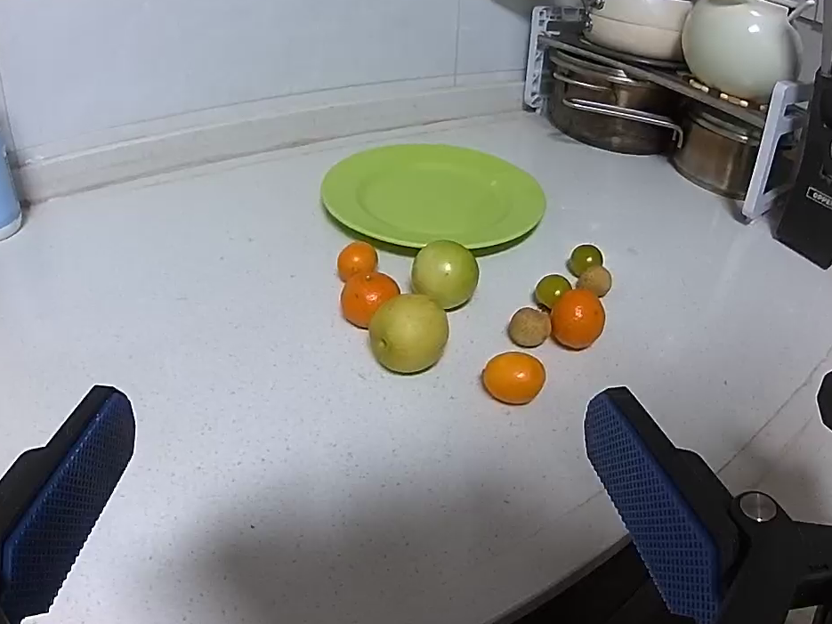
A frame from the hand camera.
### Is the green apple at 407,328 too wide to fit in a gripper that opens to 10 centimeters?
No.

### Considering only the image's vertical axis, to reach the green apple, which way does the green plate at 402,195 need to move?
Down.

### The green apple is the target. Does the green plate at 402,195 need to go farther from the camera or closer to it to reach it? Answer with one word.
Closer.

